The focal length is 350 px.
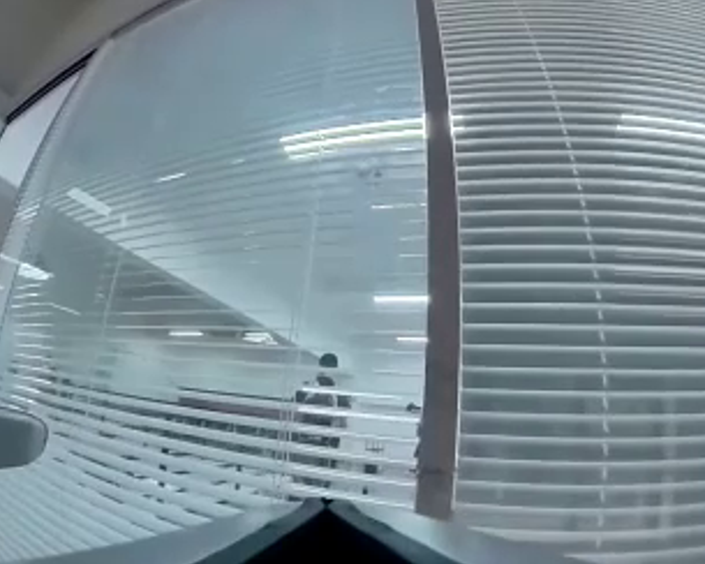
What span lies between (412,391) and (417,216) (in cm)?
18.1

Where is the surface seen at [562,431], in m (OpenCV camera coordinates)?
(0.179, 0.120, 0.256)

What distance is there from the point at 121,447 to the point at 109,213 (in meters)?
0.401

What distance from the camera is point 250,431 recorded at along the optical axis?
32.8cm

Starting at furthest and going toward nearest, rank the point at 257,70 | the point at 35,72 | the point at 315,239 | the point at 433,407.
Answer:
the point at 35,72 > the point at 257,70 > the point at 315,239 > the point at 433,407

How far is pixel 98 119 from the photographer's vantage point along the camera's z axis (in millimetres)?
696

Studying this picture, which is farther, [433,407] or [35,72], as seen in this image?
[35,72]

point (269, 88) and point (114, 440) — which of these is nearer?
point (114, 440)

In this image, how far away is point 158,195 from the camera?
507 mm

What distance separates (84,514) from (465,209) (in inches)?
24.08

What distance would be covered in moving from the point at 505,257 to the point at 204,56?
713 mm

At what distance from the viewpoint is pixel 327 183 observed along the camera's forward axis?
0.420 metres

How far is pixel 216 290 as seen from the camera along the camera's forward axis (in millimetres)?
406

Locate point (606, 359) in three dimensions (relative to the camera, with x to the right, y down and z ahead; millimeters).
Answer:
(224, 62, 268)

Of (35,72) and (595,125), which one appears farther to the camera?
(35,72)

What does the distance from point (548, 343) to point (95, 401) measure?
0.554 m

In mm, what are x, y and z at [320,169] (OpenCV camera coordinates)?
(-39, -141, 431)

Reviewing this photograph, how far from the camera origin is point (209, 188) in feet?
1.562

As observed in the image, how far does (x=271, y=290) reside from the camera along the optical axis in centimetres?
38.6

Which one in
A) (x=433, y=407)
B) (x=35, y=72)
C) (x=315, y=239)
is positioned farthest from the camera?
(x=35, y=72)

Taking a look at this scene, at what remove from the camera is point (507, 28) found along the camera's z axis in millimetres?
450

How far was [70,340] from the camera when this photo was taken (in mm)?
453

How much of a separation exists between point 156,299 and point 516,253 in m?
0.439
